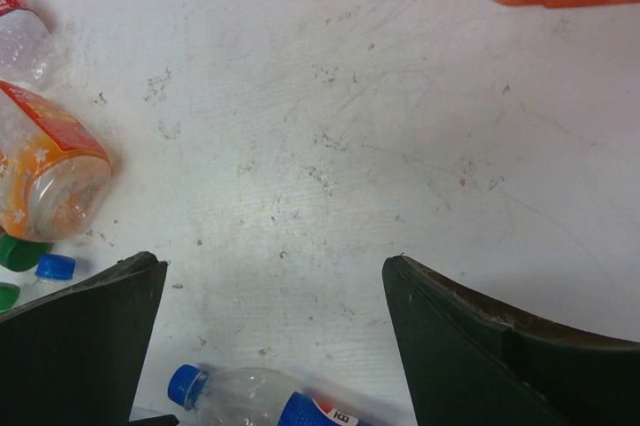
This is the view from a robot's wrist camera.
To centre the blue cap at (56, 266) in the next shot, should the wrist yaw left or right?
Left.
If you convert top-origin pixel y to y-up coordinates using y' = height - y, which has the larger y', the bottle at (29, 161) or the blue cap at (56, 266)?
The bottle.
If the photo were a map with north at the top, would the bottle at (29, 161) be north of the blue cap at (56, 266)?
Yes.
Laying a cloth over one half of the frame, left or right, which half leaves the bottle at (29, 161) covered?
Left.
Which side should I shove the blue cap at (56, 266) from, right or left, so it slides out of the frame across the closer side edge?
Right.
